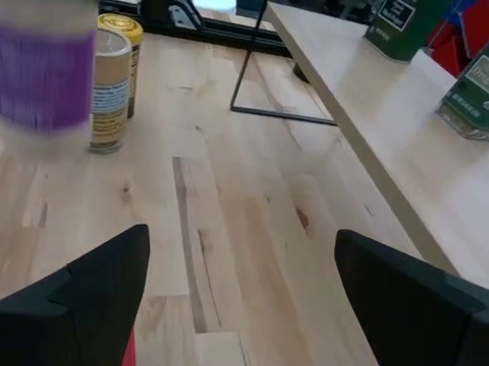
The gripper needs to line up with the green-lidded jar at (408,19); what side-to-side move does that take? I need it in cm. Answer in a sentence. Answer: Compared with the fingertips, the green-lidded jar at (408,19) sits off to the side by 18.0 centimetres to the right.
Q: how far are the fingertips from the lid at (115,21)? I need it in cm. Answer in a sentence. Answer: The distance from the fingertips to the lid at (115,21) is 30.8 centimetres.
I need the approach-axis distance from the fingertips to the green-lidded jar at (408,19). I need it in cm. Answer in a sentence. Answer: Looking down the gripper's axis, the fingertips are behind the green-lidded jar at (408,19) by 26.1 centimetres.
